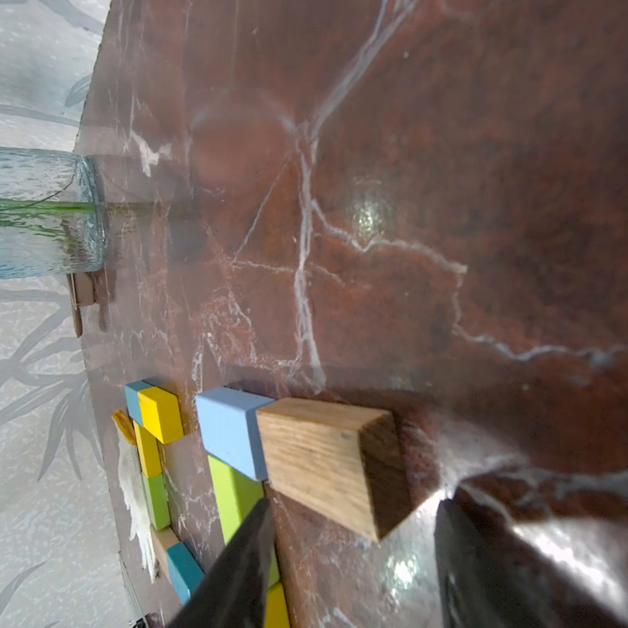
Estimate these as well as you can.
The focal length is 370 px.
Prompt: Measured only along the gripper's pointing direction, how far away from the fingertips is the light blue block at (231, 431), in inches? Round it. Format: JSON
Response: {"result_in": 2}

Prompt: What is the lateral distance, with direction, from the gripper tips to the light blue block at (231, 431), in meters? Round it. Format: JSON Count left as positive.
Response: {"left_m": 0.06}

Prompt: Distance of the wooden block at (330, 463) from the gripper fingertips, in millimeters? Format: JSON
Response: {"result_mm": 16}

